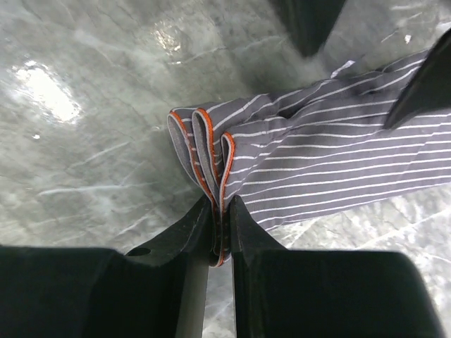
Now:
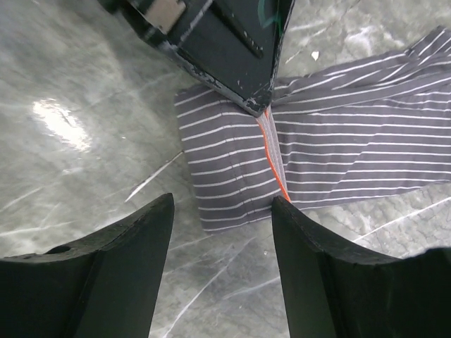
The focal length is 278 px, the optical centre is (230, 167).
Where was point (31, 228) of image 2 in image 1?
[111, 185]
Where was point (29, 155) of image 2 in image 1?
[121, 105]
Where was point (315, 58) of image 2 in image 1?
[407, 42]
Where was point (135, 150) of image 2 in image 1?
hidden
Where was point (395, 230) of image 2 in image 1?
[440, 222]
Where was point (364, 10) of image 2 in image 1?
out of view
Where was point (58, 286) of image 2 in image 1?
on the gripper
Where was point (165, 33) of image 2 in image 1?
moved
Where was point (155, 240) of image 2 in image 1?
on the gripper
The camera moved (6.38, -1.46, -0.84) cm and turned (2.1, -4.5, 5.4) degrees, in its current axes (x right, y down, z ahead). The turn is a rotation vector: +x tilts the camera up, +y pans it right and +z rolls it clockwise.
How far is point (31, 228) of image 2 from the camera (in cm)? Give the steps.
In image 1: (111, 185)
Lens distortion: small
Corrected for the turn = (111, 185) rotated by (-2.1, 4.5, -5.4) degrees = (138, 204)
Parallax in x = 138 - 31 = 107 px
Pixels from centre = 138 - 230 = -92 px
Depth = (focal length * move right - pixels from centre * move ahead) / parallax = (278 * 6.38 - (-92) * (-0.84)) / 107 = (1773.64 - 77.28) / 107 = 1696.36 / 107 = 15.9 cm
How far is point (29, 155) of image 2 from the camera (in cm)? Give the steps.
In image 1: (121, 105)
Lens distortion: small
Corrected for the turn = (121, 105) rotated by (-2.1, 4.5, -5.4) degrees = (141, 126)
Parallax in x = 141 - 29 = 112 px
Pixels from centre = 141 - 230 = -89 px
Depth = (focal length * move right - pixels from centre * move ahead) / parallax = (278 * 6.38 - (-89) * (-0.84)) / 112 = (1773.64 - 74.76) / 112 = 1698.88 / 112 = 15.2 cm
